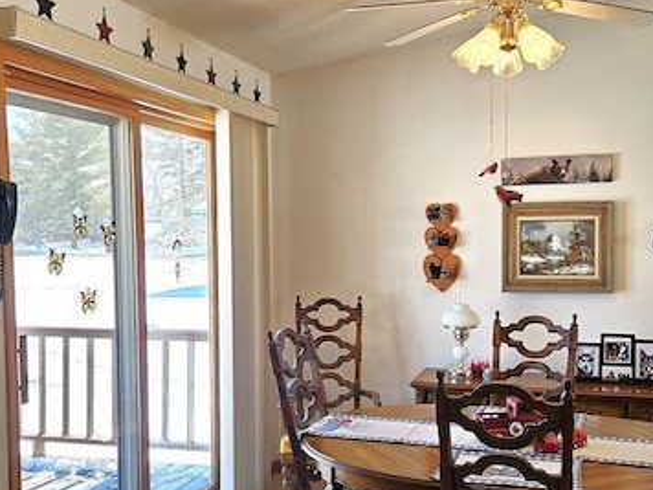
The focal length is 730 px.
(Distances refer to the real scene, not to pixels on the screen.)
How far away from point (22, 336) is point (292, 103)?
2.37m

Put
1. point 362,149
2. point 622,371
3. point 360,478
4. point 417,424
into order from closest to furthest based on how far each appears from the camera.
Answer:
point 360,478
point 417,424
point 622,371
point 362,149

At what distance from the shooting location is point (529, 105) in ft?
13.5

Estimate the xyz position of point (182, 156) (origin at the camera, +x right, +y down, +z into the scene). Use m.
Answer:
(-0.72, -0.44, 3.79)

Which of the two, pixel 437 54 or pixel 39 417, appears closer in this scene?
pixel 39 417

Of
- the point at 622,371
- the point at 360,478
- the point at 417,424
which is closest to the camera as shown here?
the point at 360,478

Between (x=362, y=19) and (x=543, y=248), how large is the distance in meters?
1.59

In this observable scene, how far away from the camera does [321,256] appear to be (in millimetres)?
4556

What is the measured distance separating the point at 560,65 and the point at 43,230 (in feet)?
9.26

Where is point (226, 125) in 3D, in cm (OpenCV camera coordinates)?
(-51, -62, 389)

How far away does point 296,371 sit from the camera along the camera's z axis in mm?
3192

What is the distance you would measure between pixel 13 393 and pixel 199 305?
149cm

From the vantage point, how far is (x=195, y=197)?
3.90 meters

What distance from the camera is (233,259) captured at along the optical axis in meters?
3.93

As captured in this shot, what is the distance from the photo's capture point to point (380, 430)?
2.83 m

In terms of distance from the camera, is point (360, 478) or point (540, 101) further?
point (540, 101)

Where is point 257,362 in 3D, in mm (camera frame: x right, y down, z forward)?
(-390, 682, 4248)

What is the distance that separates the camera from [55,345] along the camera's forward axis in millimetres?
2961

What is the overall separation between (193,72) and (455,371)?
2026 mm

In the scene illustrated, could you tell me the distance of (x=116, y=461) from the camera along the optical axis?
10.8 ft

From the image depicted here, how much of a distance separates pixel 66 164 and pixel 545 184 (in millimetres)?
2495

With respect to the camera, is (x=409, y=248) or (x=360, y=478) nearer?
(x=360, y=478)

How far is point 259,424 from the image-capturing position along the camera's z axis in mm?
4228
